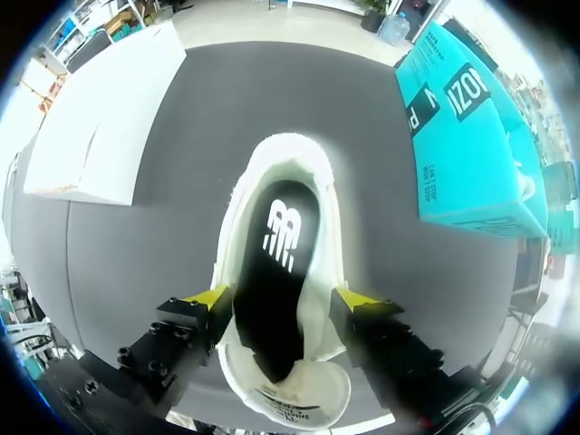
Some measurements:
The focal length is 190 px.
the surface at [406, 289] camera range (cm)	20
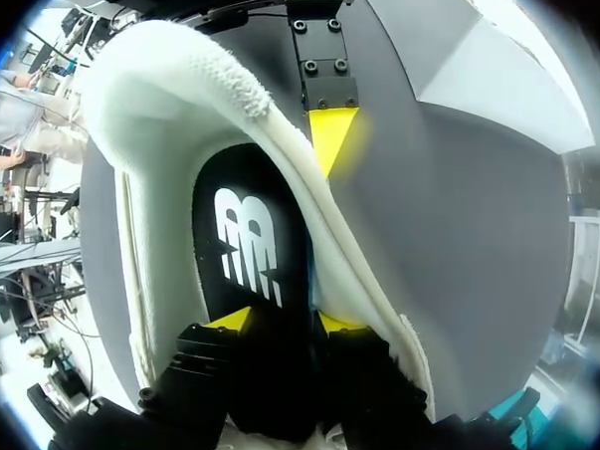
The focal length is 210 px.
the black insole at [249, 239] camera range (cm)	11
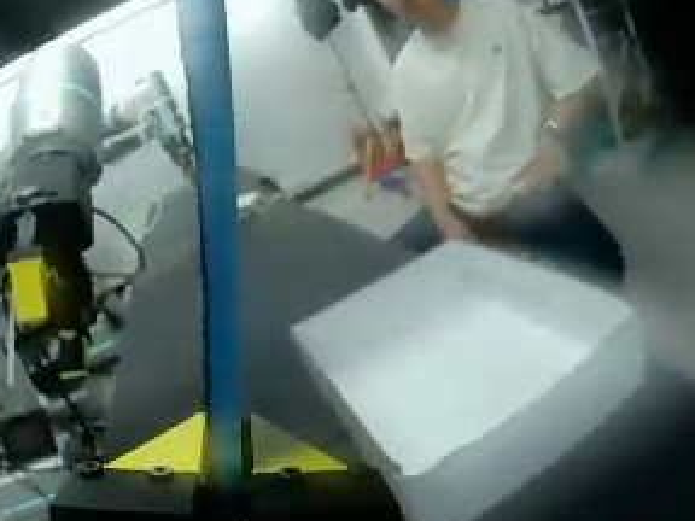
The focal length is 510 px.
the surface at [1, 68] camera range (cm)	373
